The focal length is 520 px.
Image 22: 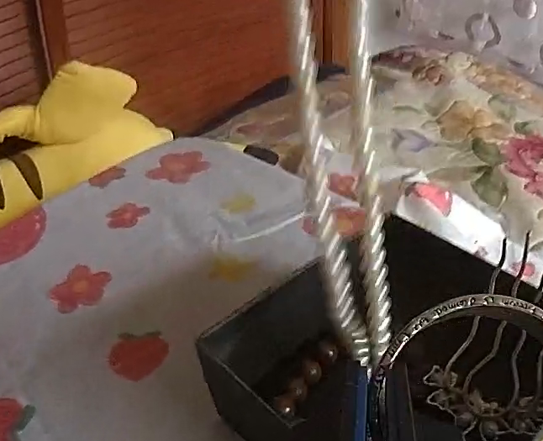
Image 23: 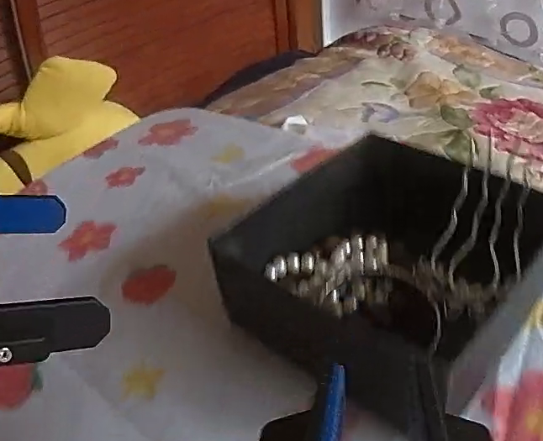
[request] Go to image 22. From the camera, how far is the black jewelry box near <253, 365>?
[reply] approximately 9.3 inches
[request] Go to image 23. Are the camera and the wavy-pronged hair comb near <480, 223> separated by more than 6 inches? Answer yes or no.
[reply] yes
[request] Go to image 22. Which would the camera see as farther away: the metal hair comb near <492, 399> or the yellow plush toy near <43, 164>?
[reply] the yellow plush toy
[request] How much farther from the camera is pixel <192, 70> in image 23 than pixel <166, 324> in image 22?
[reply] 33.5 inches
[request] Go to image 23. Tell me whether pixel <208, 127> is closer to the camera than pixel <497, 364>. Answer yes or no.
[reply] no
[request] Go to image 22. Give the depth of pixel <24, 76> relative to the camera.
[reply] approximately 32.1 inches
